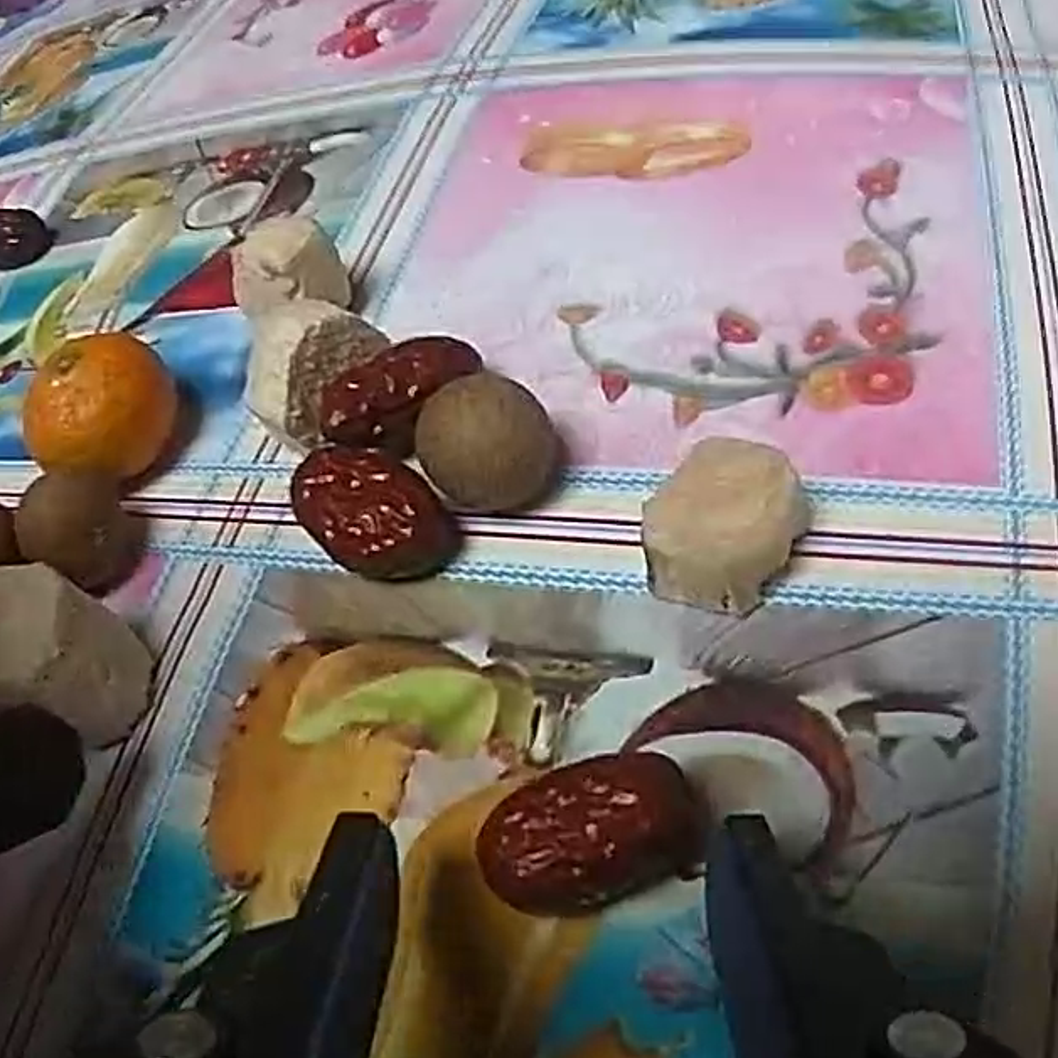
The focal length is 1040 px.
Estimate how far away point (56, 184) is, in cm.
29.8
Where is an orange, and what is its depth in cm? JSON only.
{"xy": [100, 403], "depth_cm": 18.4}
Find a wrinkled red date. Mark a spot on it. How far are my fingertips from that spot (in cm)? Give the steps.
Where the fingertips would meet: pixel (559, 859), depth: about 12.9 cm
Wrinkled red date: pixel (595, 829), depth: about 12.3 cm
Forward = object depth - fingertip depth = 12.3 - 12.9 = -0.6 cm
Right of the fingertips: about 0.4 cm
Down from the fingertips: about -0.6 cm
Distance = sqrt(forward^2 + right^2 + down^2) = sqrt((-0.6)^2 + 0.4^2 + (-0.6)^2) = 0.9 cm
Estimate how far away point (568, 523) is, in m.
0.17
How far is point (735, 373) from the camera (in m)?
0.18
